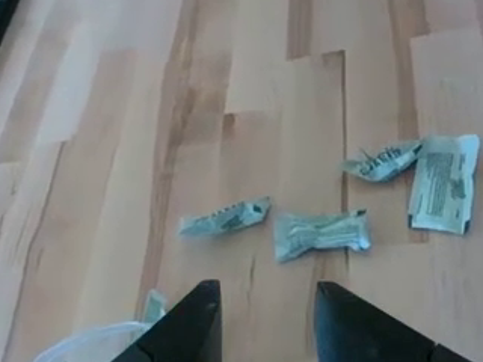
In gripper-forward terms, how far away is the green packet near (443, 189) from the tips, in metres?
0.163 metres forward.
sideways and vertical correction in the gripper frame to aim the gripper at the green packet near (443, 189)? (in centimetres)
It's 11.0 centimetres to the right and 2.2 centimetres down in the gripper's frame.
